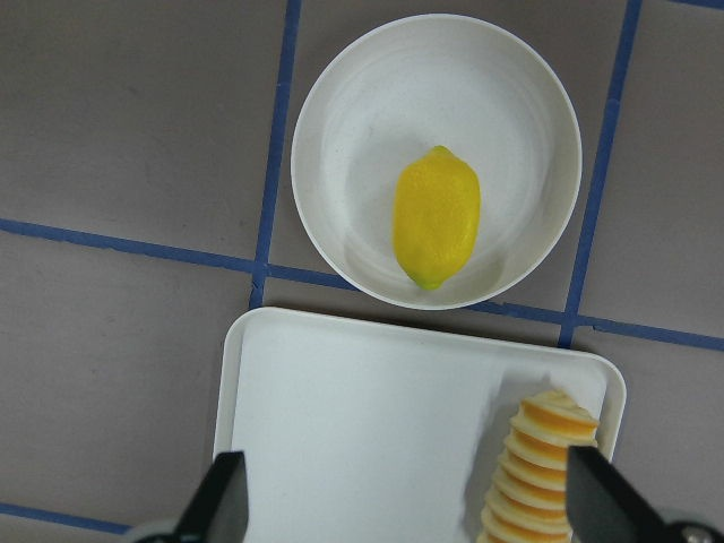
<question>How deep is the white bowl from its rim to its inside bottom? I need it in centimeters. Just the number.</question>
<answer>2.4</answer>
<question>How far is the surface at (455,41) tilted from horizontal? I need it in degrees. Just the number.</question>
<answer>44</answer>
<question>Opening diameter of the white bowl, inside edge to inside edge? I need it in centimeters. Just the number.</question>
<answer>19.0</answer>
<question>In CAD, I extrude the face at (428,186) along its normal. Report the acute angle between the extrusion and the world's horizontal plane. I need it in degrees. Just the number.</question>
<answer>69</answer>
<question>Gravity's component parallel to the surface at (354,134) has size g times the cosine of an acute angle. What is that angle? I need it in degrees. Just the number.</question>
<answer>85</answer>
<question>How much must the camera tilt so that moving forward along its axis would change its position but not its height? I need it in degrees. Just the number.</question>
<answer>80</answer>
